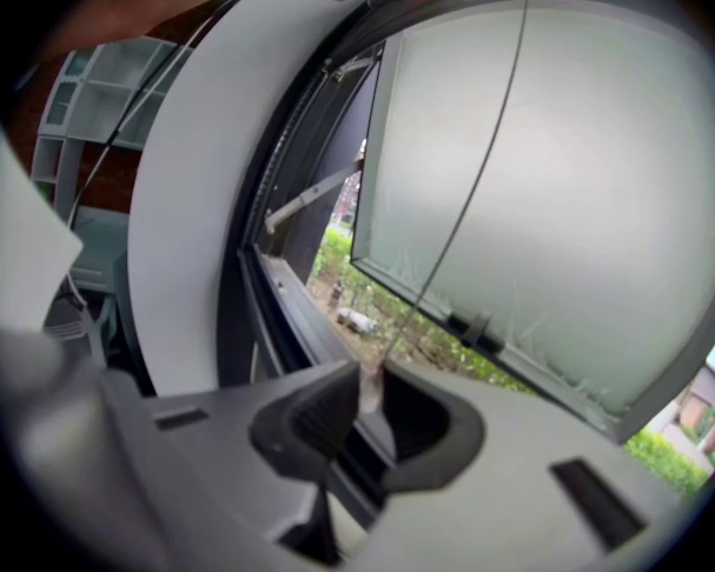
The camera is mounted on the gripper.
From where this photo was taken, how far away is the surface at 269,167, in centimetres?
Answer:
29.9 centimetres
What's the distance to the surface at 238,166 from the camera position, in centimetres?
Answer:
31.6 centimetres
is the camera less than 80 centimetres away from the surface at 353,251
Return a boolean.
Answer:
true
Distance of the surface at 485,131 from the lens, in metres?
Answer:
0.205 metres
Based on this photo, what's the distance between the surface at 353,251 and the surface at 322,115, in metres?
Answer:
0.373 metres
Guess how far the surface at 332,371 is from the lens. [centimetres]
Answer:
9.7 centimetres
